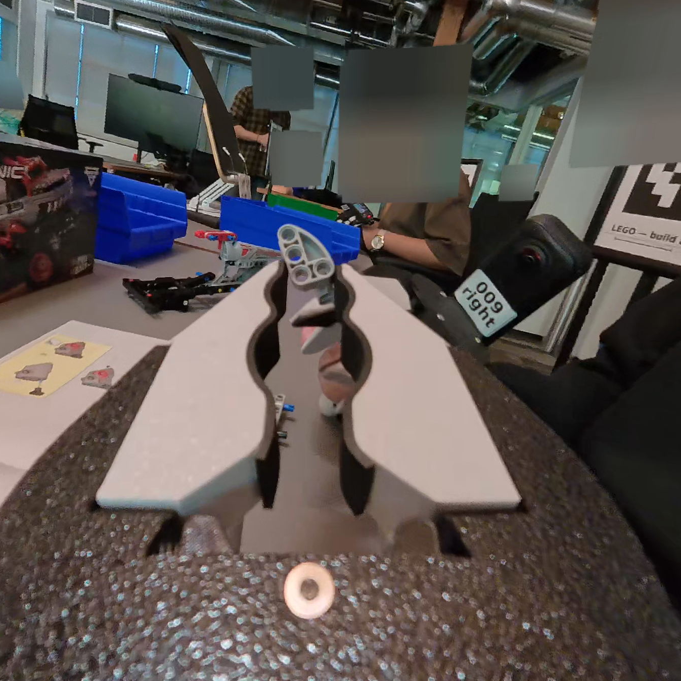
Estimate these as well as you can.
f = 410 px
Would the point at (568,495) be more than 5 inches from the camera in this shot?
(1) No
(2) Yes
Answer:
1
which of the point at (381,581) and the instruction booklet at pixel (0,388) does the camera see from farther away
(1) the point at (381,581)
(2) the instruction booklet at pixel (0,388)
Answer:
2
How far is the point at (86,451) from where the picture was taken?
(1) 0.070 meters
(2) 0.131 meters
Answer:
1
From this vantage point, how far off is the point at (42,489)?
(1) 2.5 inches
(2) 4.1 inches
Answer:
1
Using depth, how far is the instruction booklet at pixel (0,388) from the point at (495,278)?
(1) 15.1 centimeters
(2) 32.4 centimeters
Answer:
2
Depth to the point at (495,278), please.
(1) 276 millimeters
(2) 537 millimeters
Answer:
1
